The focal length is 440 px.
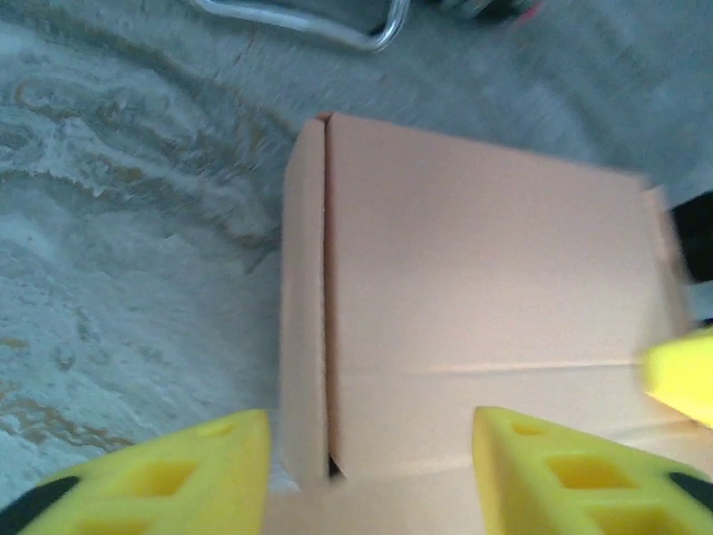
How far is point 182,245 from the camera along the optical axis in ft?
0.502

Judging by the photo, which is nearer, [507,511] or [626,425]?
[507,511]

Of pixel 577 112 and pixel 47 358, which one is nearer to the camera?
pixel 47 358

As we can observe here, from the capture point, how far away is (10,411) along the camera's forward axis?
121 millimetres

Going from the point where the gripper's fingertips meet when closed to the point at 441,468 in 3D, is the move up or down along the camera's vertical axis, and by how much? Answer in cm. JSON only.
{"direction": "down", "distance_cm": 2.7}

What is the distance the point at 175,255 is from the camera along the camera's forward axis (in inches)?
5.95

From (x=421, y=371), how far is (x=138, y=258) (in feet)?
0.326

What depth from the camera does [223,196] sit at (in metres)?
0.164

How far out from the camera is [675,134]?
385mm

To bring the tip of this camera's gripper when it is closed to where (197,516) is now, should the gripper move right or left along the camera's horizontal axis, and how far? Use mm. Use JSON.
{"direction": "left", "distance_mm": 23}

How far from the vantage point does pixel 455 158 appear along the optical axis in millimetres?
147

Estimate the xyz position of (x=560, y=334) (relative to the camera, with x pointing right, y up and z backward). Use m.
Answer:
(0.069, -0.023, -0.152)

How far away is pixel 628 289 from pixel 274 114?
159 millimetres

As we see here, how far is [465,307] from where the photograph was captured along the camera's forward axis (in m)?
0.137

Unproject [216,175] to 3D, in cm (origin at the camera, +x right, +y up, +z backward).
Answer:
(-5.5, 3.5, -16.4)

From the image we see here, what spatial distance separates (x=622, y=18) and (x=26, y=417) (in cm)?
47.8

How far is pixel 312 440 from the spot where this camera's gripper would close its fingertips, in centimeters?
3.4

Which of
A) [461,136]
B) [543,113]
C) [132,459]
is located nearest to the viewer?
[132,459]

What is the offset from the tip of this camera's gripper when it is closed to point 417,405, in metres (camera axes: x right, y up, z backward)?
(0.015, -0.006, -0.038)

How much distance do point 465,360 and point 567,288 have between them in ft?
0.176

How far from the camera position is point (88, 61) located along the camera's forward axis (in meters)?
0.147

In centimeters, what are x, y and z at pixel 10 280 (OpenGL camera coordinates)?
(-10.3, -0.4, -12.6)

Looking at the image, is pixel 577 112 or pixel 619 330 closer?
pixel 619 330

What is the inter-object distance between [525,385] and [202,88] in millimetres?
159

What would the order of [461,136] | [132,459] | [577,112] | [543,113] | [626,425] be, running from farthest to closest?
[577,112] → [543,113] → [461,136] → [626,425] → [132,459]

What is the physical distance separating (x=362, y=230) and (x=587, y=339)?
0.094 metres

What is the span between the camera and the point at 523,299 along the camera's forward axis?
149mm
